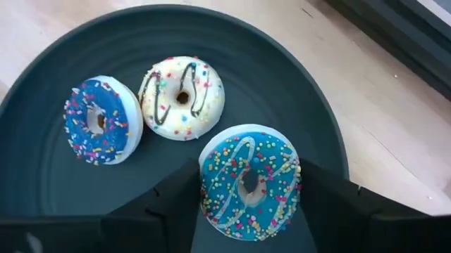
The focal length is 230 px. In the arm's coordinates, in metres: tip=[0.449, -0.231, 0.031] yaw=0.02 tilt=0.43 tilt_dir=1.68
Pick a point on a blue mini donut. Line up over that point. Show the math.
Blue mini donut: pixel (249, 215)
Going straight down, the gripper lands at: (249, 167)
Gap right in the image ≈ 0.000 m
Gap up in the image ≈ -0.018 m
Image right, in the arm's axes = (cos(yaw), sin(yaw)) = (cos(0.02), sin(0.02)) = (1.000, 0.020)
Image up, in the arm's axes = (-sin(yaw), cos(yaw)) = (-0.020, 1.000)
Move = gap right · image right + gap up · image up = 0.000 · (1.000, 0.020) + (-0.018) · (-0.020, 1.000) = (0.000, -0.018) m
Goal = tip + move = (0.449, -0.231) + (0.000, -0.018) = (0.449, -0.249) m
Length of the move = √(0.000² + (-0.018)²) = 0.018 m
Already lined up (within 0.02 m)? 0.018 < 0.02, so yes
